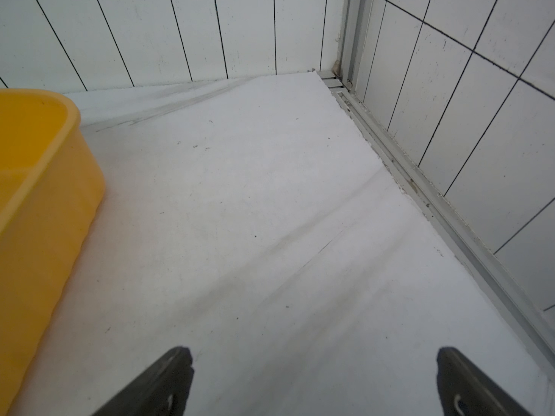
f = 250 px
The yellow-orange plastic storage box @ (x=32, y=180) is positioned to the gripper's left.
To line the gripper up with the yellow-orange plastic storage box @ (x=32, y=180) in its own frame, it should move 15 cm to the left and 4 cm up.
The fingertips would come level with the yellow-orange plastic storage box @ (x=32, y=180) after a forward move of 7 cm.
